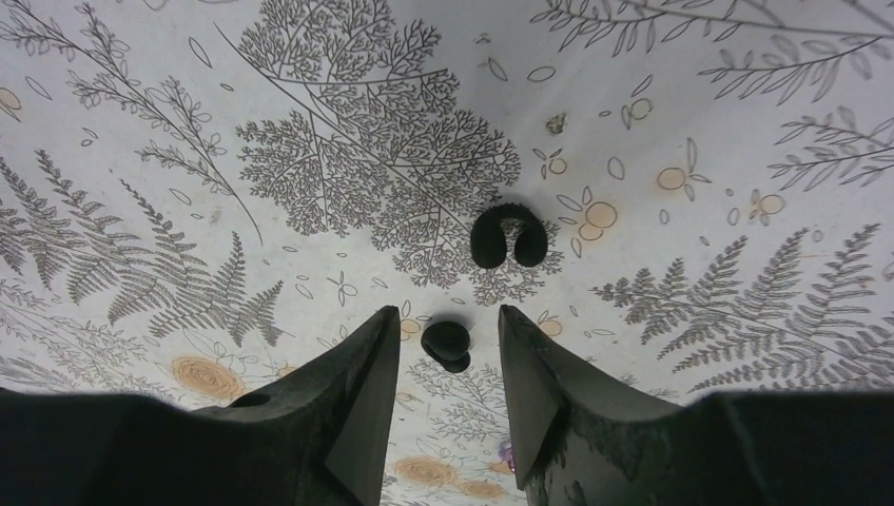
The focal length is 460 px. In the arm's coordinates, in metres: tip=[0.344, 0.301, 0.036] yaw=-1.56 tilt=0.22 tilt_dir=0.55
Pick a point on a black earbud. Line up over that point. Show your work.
Black earbud: pixel (488, 237)
Going straight down, the gripper lands at: (458, 254)
Gap right in the image ≈ 0.011 m
Gap up in the image ≈ 0.013 m
Image right, in the arm's axes = (cos(yaw), sin(yaw)) = (cos(-1.56), sin(-1.56)) = (0.011, -1.000)
Image up, in the arm's axes = (-sin(yaw), cos(yaw)) = (1.000, 0.011)
Move = gap right × image right + gap up × image up = 0.011 × (0.011, -1.000) + 0.013 × (1.000, 0.011) = (0.013, -0.011) m
Goal = tip + move = (0.344, 0.301) + (0.013, -0.011) = (0.357, 0.290) m
Distance to move = √(0.013² + (-0.011)²) = 0.017 m
Already lined up (within 0.02 m)? 0.017 < 0.02, so yes
